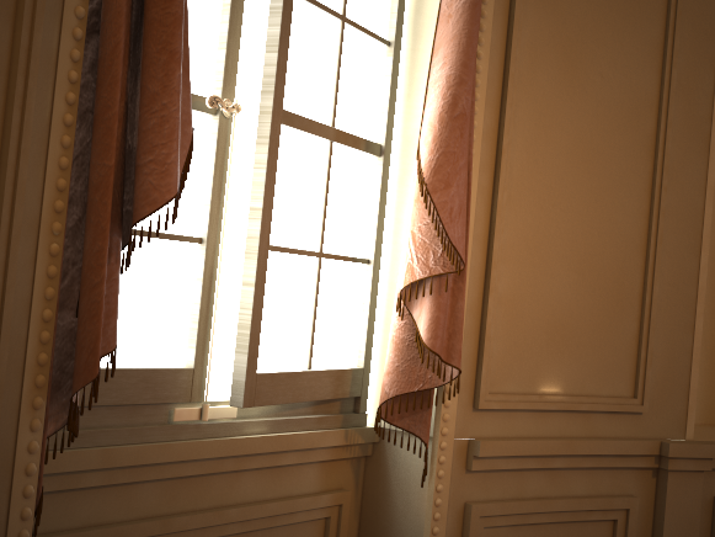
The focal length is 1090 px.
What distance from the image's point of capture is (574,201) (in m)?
3.29

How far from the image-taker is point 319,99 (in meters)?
2.81

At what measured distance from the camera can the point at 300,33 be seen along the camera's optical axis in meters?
2.71

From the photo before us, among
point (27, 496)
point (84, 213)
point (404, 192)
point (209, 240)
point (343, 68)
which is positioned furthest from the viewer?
point (404, 192)

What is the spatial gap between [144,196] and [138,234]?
52cm

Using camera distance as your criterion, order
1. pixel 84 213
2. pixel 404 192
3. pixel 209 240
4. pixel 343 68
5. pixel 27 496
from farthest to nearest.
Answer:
pixel 404 192, pixel 343 68, pixel 209 240, pixel 84 213, pixel 27 496

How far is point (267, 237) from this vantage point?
8.57 feet

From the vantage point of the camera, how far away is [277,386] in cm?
270

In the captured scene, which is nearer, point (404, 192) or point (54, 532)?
point (54, 532)

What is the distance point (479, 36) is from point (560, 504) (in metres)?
1.40

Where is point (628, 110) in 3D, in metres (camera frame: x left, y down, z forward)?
(-0.85, -0.50, 3.40)

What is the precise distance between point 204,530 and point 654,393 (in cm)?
157

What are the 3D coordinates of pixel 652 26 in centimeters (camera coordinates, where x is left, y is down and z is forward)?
(-94, -77, 344)

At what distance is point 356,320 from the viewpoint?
3.09m

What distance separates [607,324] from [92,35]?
6.33ft

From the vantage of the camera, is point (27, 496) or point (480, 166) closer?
point (27, 496)

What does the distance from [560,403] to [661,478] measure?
0.50m

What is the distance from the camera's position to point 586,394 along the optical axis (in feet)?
11.0

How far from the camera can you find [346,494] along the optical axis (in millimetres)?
3083

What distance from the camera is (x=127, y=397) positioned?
8.02 feet

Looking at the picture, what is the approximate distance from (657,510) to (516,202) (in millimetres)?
1135

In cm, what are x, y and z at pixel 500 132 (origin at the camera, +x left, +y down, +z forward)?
(-41, -39, 309)
